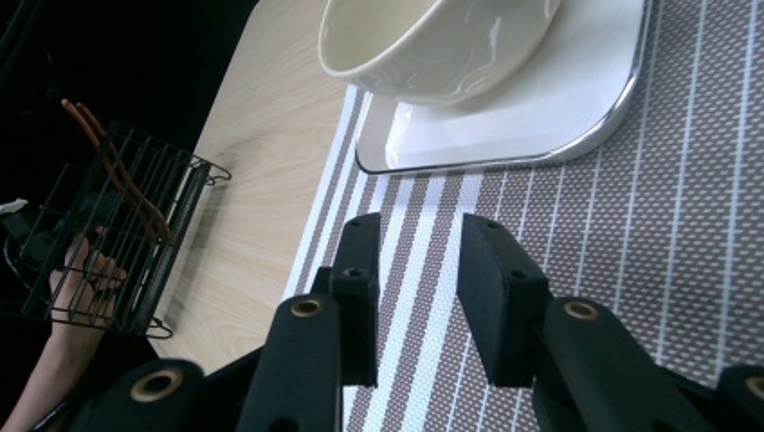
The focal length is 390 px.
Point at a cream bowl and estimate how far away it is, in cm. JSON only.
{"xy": [426, 51], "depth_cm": 14.2}
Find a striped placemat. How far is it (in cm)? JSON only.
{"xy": [635, 220], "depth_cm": 12.6}
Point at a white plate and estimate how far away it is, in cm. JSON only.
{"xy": [548, 116], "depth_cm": 16.2}
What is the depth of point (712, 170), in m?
0.115
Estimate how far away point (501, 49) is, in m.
0.157
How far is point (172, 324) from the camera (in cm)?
45.4
